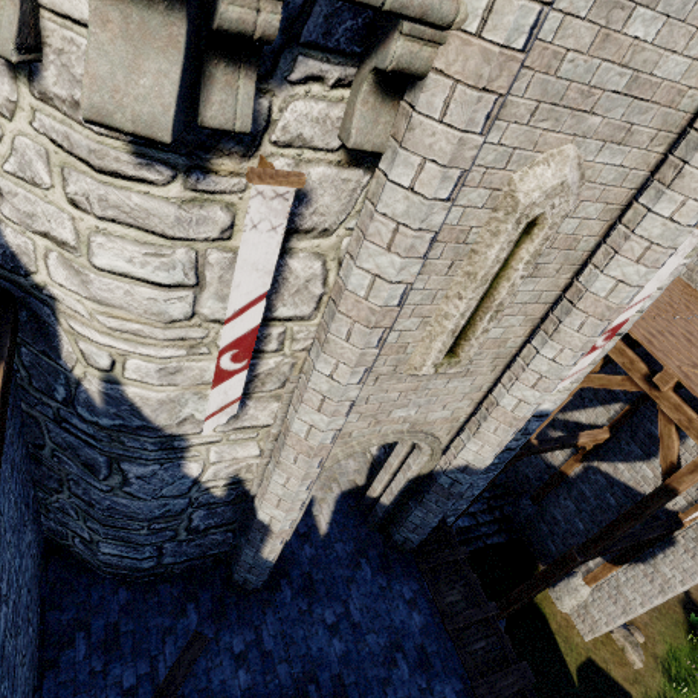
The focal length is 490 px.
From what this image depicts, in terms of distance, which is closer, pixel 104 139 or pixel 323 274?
pixel 104 139

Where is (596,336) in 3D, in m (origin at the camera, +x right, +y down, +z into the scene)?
(2.82, -0.16, 5.74)

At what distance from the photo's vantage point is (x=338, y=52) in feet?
9.73

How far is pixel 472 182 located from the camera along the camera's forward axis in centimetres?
408

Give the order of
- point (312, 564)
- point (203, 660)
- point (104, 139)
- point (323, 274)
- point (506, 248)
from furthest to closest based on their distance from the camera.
point (312, 564) → point (203, 660) → point (506, 248) → point (323, 274) → point (104, 139)

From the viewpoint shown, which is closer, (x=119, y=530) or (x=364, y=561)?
(x=119, y=530)

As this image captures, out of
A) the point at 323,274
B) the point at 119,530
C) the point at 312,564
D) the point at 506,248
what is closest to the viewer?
the point at 323,274

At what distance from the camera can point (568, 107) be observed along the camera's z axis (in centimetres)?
388

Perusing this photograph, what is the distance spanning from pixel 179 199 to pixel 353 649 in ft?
24.4

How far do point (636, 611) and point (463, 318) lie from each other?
13.4 m

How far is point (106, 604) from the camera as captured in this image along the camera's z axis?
23.6 ft

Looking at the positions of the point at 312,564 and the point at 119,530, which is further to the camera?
the point at 312,564

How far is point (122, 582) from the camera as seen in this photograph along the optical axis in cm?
745

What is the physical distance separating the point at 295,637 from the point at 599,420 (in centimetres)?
1098

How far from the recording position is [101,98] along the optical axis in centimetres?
240

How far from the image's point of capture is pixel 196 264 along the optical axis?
3729 mm

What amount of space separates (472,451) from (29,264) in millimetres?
5964

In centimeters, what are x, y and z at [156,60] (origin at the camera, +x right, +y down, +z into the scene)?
(-98, -147, 235)

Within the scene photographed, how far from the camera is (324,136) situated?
3344 mm

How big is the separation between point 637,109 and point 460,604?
26.6 ft

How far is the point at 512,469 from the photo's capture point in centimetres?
1786

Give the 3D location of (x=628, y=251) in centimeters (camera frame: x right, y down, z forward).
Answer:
(280, -100, 501)

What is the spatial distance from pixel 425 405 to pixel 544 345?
1.67m
